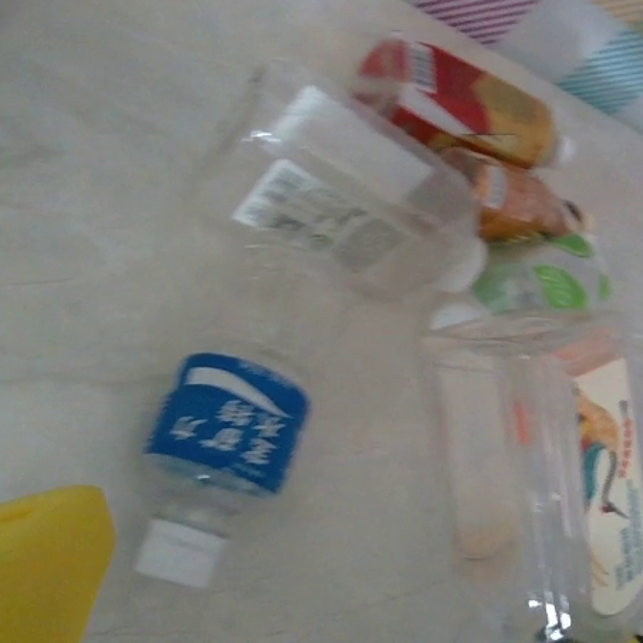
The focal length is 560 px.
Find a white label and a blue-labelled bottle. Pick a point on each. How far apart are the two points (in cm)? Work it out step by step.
White label: at (280, 199), depth ≈ 28.7 cm
Blue-labelled bottle: at (222, 437), depth ≈ 22.3 cm
Gap across the image ≈ 10.7 cm
Depth gap = 28.7 - 22.3 = 6.4 cm
Total distance = √(gap across the image² + depth gap²) = √(10.7² + 6.4²) = 12.5 cm
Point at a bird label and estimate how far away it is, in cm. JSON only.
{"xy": [591, 487], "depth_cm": 16.8}
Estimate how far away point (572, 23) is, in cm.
49.8
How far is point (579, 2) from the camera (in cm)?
47.7
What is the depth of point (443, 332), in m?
0.372
